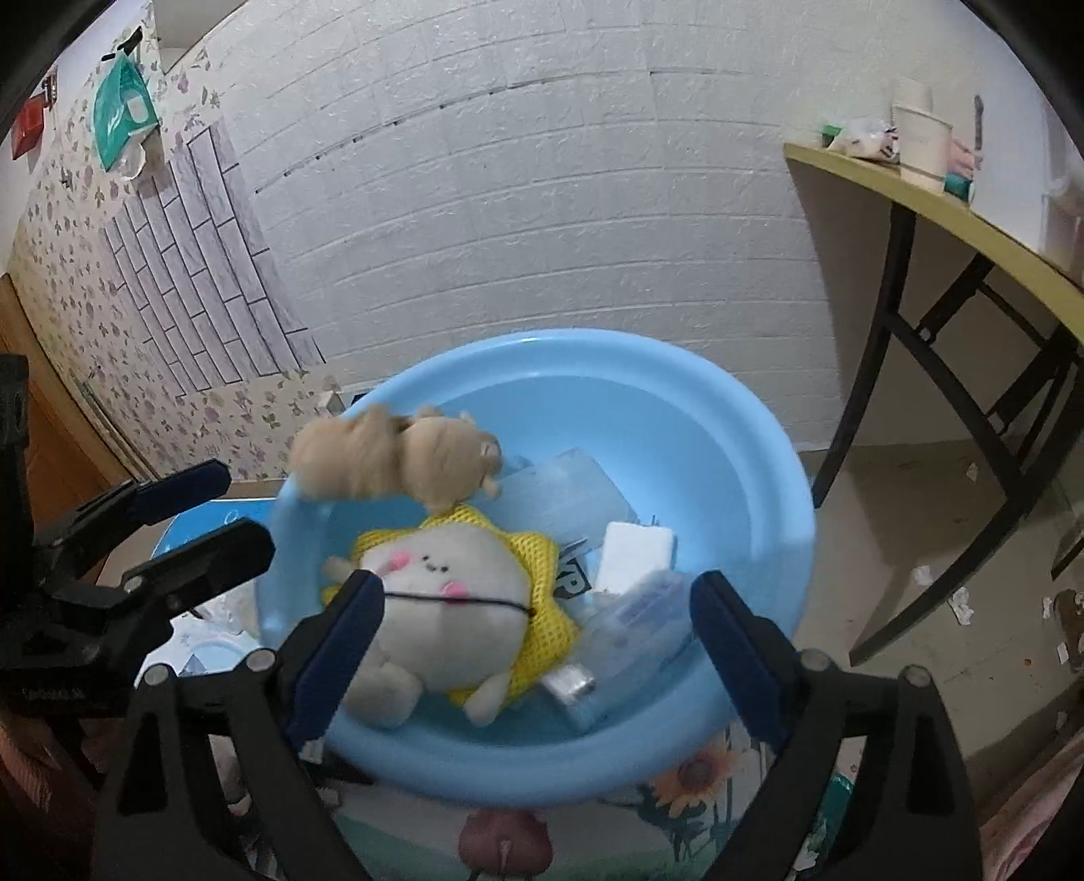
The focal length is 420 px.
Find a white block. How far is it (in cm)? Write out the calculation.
Location: (634, 549)
Endpoints: (601, 556), (672, 564)
Size in pixels = √((672 - 601)² + (564 - 556)²) = 71 px
Real size ≈ 3.8 cm
Distance from the camera = focal length × real size / size in pixels = 420 × 3.8 / 71 = 22.5 cm
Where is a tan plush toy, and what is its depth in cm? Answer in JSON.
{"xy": [400, 455], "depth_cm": 20.3}
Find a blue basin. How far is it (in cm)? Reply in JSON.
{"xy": [759, 434], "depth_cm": 16.7}
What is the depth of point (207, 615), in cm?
23.6
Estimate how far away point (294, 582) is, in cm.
16.4
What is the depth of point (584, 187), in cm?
51.0
